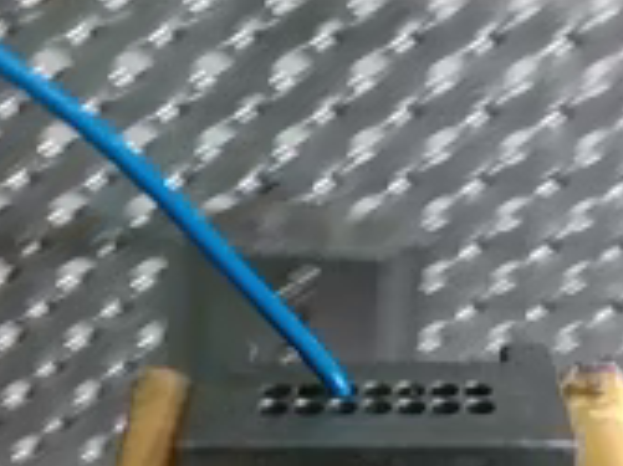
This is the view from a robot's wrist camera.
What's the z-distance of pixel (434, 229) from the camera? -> 13.8 inches.
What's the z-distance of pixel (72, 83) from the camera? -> 13.0 inches.
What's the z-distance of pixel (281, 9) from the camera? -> 12.5 inches.
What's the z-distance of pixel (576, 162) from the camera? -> 13.3 inches.
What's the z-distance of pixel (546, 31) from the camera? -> 12.6 inches.
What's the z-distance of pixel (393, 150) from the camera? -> 13.3 inches.
